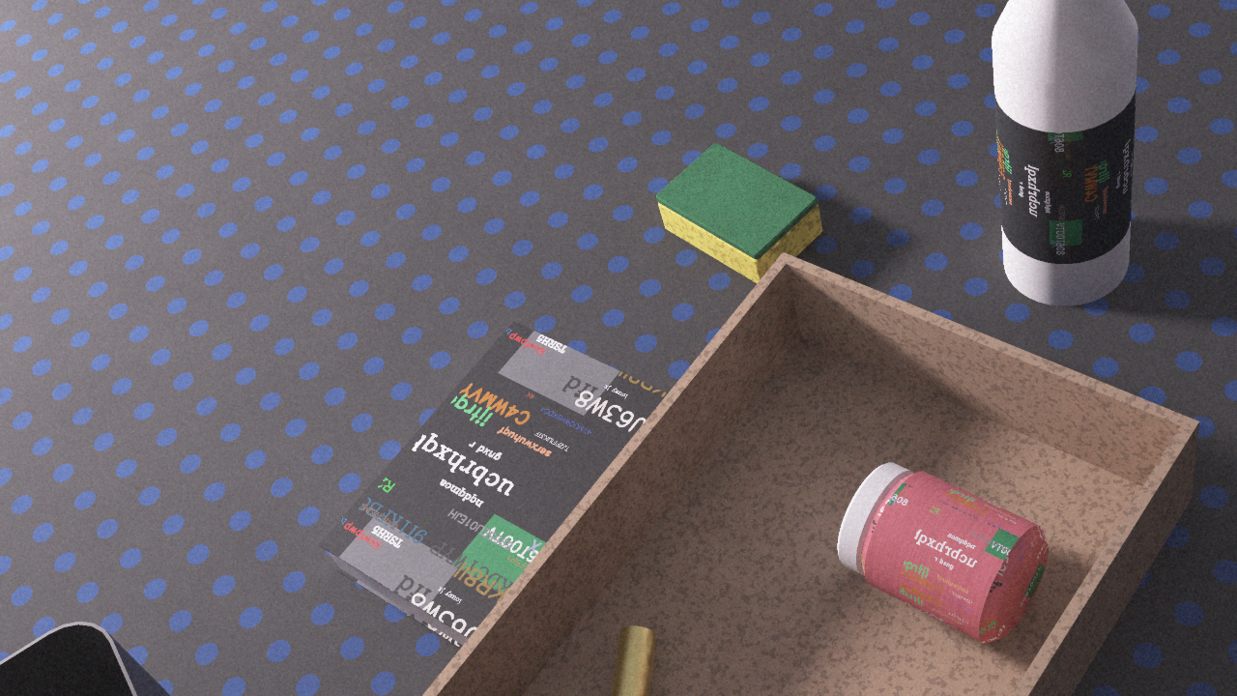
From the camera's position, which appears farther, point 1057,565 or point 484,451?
point 484,451

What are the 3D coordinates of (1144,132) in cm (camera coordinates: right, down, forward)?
(34.7, -14.2, 104.6)

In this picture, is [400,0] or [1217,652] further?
[400,0]

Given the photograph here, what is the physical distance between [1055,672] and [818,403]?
24.7 cm

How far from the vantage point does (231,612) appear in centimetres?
97.2

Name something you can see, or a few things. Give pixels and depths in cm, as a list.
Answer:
- sponge [738,212]: 103.6 cm
- book [488,480]: 95.1 cm

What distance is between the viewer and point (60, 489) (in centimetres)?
106.5

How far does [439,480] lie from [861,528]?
266mm

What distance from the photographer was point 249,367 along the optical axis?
1.09 meters

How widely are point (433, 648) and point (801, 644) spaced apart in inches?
8.50

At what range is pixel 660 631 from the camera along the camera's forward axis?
89.5cm

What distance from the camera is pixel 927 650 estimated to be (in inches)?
33.54

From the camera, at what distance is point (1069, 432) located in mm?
889

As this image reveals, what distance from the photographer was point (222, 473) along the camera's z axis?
41.04 inches

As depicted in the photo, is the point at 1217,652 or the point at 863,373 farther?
the point at 863,373

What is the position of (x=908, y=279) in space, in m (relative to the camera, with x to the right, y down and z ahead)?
(0.186, -0.044, 1.014)

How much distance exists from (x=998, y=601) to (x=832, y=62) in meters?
0.49

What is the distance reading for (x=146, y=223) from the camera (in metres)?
1.21
